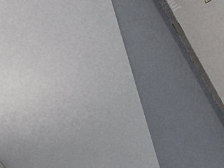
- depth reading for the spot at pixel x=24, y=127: 128 mm
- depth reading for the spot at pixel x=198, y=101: 135 mm
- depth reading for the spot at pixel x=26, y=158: 129 mm
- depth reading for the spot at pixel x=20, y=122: 127 mm
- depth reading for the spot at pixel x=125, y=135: 131 mm
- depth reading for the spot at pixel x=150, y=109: 134 mm
